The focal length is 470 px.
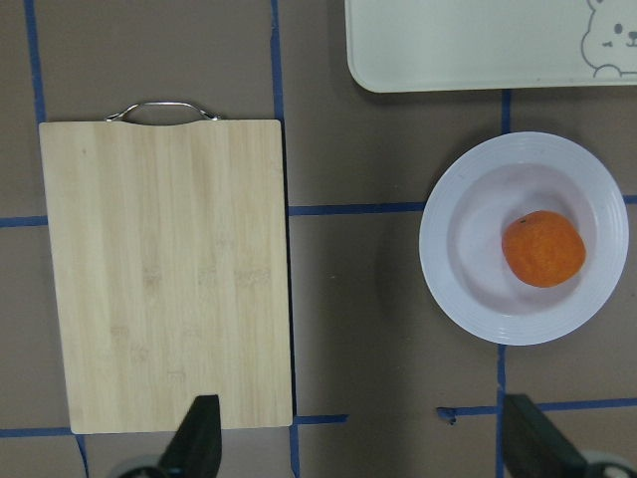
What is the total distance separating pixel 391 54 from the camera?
459 millimetres

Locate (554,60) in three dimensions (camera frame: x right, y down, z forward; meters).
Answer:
(0.230, -0.179, 0.469)

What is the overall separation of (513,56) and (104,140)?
41.4cm

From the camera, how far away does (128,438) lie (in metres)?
0.503

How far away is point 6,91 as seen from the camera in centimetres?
45.0

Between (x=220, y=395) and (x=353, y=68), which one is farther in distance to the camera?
(x=220, y=395)

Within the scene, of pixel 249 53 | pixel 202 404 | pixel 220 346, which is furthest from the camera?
pixel 220 346

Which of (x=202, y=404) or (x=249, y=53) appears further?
(x=249, y=53)

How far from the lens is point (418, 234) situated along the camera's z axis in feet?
1.612

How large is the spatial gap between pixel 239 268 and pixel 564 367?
0.377 meters

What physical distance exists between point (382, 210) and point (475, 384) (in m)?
0.222

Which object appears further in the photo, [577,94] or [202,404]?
[577,94]

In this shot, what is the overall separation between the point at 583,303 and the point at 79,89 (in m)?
0.556

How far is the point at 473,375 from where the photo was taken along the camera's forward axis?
0.517 m

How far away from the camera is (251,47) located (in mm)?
454

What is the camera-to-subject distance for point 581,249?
1.480 feet

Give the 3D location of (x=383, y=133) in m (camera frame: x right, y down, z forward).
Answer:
(0.058, -0.106, 0.475)

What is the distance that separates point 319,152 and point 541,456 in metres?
0.387

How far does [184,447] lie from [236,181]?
1.208ft

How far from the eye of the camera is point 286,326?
0.490 meters

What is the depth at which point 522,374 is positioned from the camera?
520 mm

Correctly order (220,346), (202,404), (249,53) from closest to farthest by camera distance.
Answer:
(202,404)
(249,53)
(220,346)

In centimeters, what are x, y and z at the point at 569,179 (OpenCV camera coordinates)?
(25.4, -6.0, 48.5)
